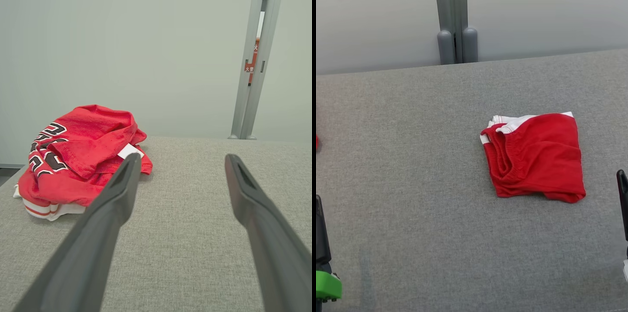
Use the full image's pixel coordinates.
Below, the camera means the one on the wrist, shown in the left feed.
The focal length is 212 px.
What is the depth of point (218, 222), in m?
0.252
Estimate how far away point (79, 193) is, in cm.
24.0
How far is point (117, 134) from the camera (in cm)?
32.7
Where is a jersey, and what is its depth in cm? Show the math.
Position in the image: (80, 152)
Endpoints: (13, 197), (138, 126)
Apparent size = √((138 − 13)² + (197 − 126)²) = 144 px
Actual size ≈ 20.6 cm
Distance = focal length × actual size / apparent size = 212 × 20.6 / 144 = 30.3 cm
